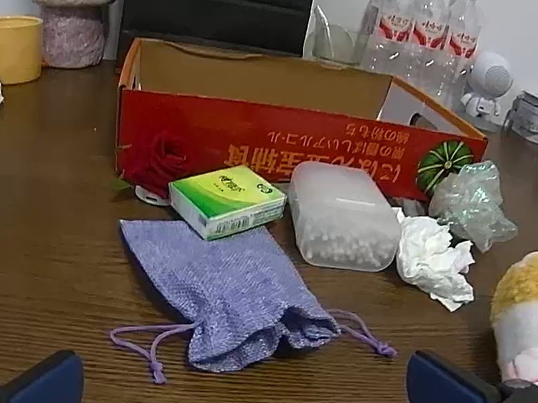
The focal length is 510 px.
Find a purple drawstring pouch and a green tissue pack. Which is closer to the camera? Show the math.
Purple drawstring pouch: pixel (229, 295), depth ≈ 24.3 cm
Green tissue pack: pixel (229, 199), depth ≈ 33.1 cm
Comparison: 24.3 < 33.1
Closer to the camera: purple drawstring pouch
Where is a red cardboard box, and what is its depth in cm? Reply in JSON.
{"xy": [276, 135], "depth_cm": 39.7}
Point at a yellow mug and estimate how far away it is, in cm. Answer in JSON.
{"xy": [7, 50], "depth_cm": 55.0}
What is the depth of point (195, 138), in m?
0.389
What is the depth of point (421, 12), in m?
0.723
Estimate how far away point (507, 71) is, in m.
0.747
